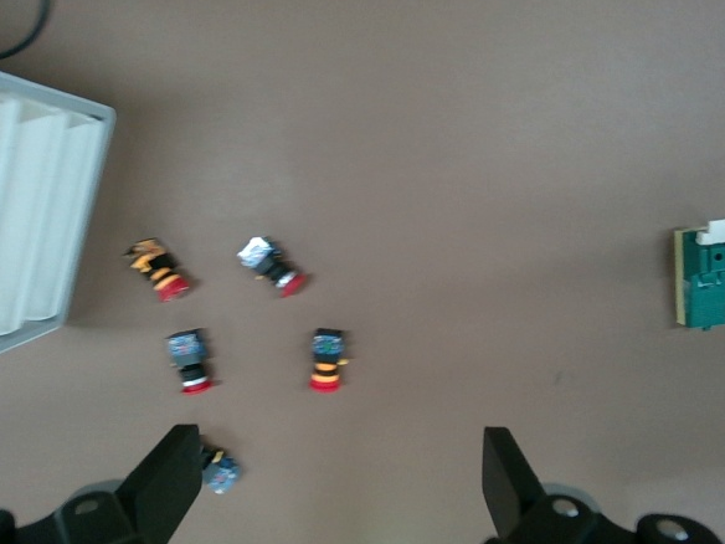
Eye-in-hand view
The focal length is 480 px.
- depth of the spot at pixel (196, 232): 60.7 cm
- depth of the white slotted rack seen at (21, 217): 50.3 cm
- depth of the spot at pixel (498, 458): 12.9 cm
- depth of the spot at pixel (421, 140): 58.2 cm
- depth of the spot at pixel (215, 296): 62.0 cm
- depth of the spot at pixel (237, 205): 60.0 cm
